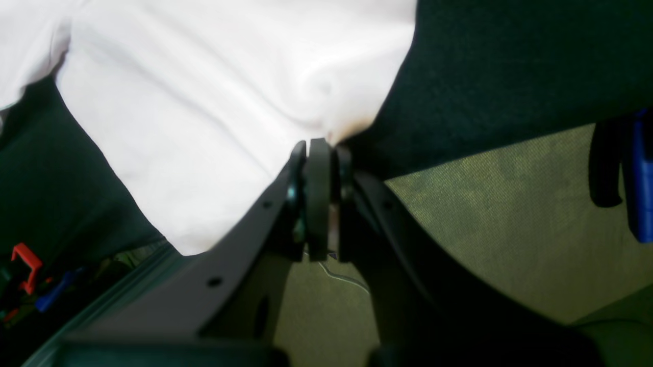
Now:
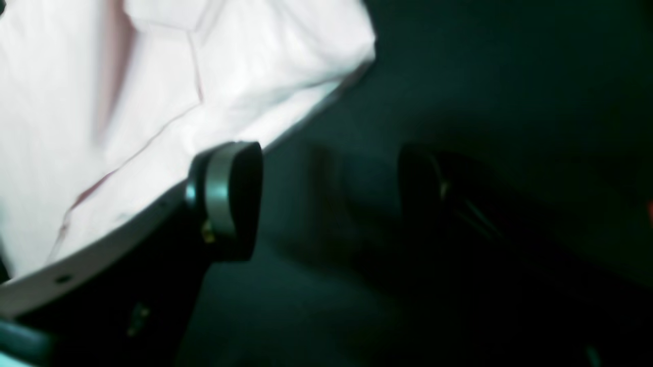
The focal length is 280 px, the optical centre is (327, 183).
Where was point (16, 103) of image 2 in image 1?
out of view
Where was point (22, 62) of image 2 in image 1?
out of view
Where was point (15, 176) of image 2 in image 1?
out of view
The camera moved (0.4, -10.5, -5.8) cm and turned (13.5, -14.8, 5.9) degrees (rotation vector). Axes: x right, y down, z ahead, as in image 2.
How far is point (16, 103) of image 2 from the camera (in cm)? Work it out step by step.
Same point in image 1: out of view, so can't triangulate
Depth ≈ 32.0 cm
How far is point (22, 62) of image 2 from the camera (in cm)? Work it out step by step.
Same point in image 1: out of view, so can't triangulate
Depth ≈ 29.9 cm
